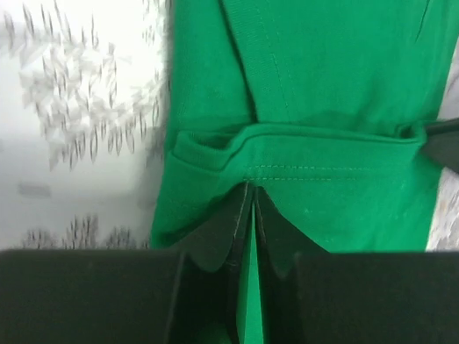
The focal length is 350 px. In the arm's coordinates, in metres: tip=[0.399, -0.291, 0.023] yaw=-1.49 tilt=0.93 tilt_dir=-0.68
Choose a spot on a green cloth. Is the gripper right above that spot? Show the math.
Green cloth: at (316, 41)
Where the gripper would land: (250, 192)
Error right in the image ~ 0.041 m
Error up in the image ~ 0.064 m
Image right, in the arm's axes = (cos(yaw), sin(yaw)) = (cos(-1.49), sin(-1.49)) = (0.081, -0.997)
Image up, in the arm's axes = (-sin(yaw), cos(yaw)) = (0.997, 0.081)
Move = error right * image right + error up * image up = 0.041 * (0.081, -0.997) + 0.064 * (0.997, 0.081) = (0.067, -0.036) m
Goal = tip + move = (0.399, -0.291) + (0.067, -0.036) = (0.466, -0.327) m
Distance to move = sqrt(0.067**2 + (-0.036)**2) = 0.076 m
Lined up (within 0.02 m)? 0.076 >= 0.02, so no
